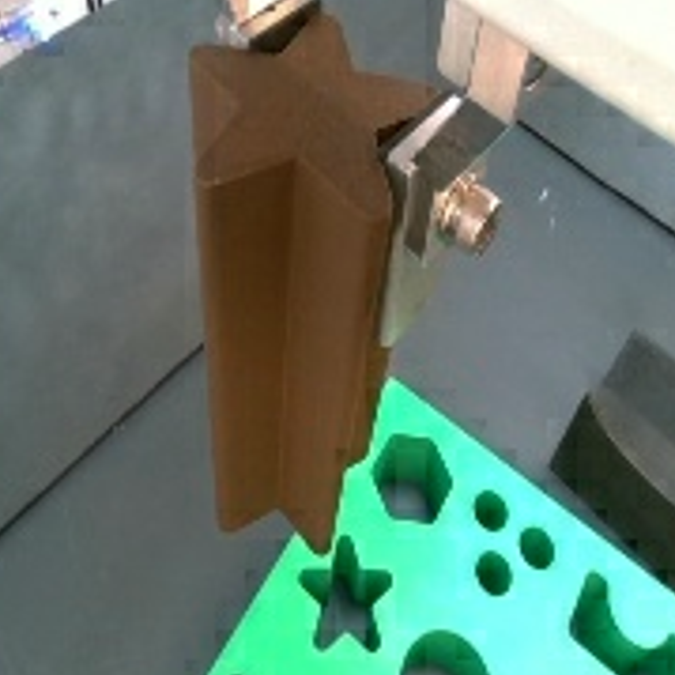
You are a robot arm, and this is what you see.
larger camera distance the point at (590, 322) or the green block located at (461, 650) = point at (590, 322)
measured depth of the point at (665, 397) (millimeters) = 465
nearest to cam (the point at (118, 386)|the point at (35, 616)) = point at (35, 616)
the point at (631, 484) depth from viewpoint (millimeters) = 404
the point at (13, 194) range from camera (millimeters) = 394
